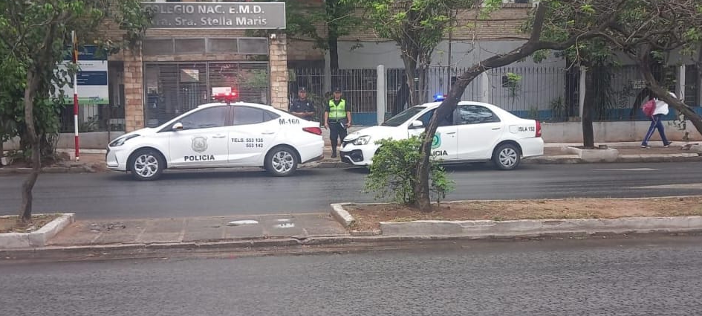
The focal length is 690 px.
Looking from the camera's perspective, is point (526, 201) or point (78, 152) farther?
point (78, 152)

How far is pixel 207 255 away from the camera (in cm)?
757

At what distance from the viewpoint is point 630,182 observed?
1308cm

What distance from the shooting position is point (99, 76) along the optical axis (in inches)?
688

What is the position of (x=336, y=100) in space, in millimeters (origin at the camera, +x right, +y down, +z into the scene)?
(-364, -1385, 16739)

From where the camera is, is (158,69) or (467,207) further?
(158,69)

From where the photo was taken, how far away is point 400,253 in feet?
24.9

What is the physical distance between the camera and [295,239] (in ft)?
26.1

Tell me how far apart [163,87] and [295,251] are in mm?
14210

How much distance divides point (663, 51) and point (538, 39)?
11.1m

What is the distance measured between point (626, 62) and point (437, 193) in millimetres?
18989

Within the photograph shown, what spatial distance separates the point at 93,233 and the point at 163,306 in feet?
10.1

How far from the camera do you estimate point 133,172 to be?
13398mm

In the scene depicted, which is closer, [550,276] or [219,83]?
[550,276]

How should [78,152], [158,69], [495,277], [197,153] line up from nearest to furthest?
[495,277] → [197,153] → [78,152] → [158,69]

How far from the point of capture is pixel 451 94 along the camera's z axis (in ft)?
30.1

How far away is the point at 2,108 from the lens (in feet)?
49.4

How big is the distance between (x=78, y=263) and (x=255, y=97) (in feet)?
46.4

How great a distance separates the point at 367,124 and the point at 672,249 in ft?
47.3

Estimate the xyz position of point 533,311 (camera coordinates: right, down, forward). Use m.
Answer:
(1.43, 1.21, 5.56)

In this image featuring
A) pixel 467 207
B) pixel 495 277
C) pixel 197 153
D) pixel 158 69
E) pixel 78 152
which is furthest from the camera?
pixel 158 69

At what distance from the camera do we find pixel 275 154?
14.0m

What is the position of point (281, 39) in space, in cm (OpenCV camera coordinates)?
(-206, -350, 2026)
